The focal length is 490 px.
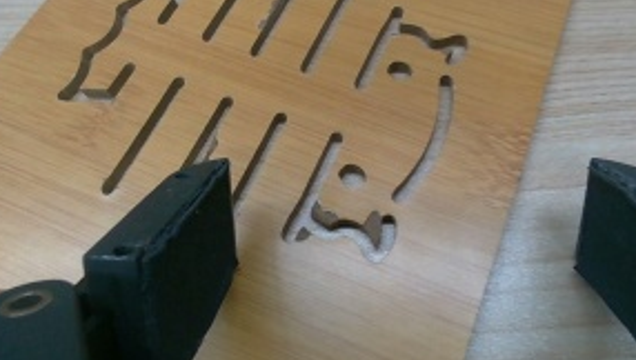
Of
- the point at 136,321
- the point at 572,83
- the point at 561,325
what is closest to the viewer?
the point at 136,321

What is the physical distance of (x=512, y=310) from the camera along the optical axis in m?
0.10

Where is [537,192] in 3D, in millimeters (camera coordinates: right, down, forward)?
(51, 3, 108)

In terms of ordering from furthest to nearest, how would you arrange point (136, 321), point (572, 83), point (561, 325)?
point (572, 83)
point (561, 325)
point (136, 321)

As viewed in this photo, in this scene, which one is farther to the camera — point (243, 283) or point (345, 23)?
point (345, 23)

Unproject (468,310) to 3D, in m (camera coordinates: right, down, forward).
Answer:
(0.031, 0.027, 0.099)

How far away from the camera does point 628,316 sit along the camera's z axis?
0.07 metres

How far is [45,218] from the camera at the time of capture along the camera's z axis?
0.396 ft

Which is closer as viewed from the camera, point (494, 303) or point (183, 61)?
point (494, 303)

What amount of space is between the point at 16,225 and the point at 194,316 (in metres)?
0.07

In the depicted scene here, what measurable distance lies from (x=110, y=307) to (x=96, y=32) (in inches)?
3.97

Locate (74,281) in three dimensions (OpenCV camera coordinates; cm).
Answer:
(-5.3, 2.2, 11.4)

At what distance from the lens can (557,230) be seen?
0.341ft

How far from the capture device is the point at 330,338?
3.99 inches

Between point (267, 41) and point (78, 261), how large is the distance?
0.07 metres

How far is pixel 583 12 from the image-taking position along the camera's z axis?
12.4 cm

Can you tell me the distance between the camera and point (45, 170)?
0.413 feet

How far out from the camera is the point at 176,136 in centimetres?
12.5

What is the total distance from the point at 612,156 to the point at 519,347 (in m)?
0.05

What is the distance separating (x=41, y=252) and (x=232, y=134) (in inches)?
1.99

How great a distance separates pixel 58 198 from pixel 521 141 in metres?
0.11

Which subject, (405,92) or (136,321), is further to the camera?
(405,92)

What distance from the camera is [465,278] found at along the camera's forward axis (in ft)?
0.33
